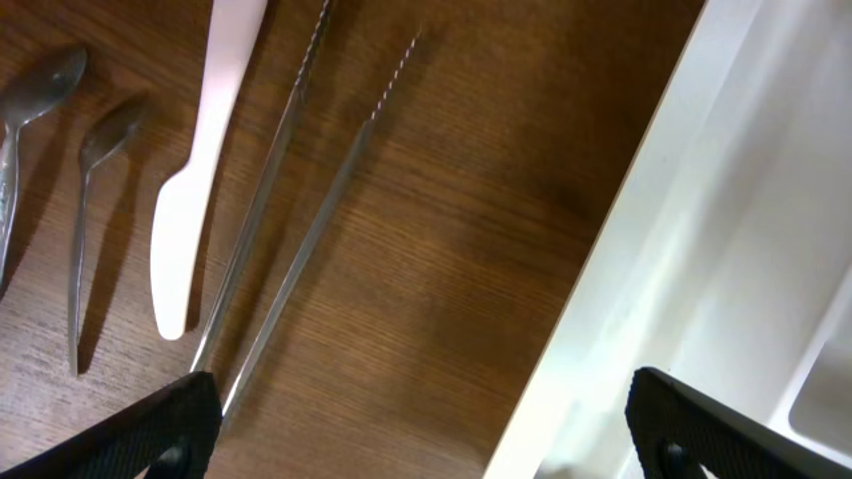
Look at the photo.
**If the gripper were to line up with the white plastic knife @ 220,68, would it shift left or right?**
left

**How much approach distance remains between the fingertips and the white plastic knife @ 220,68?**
about 13.4cm

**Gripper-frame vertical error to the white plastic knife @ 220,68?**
up 5.7cm

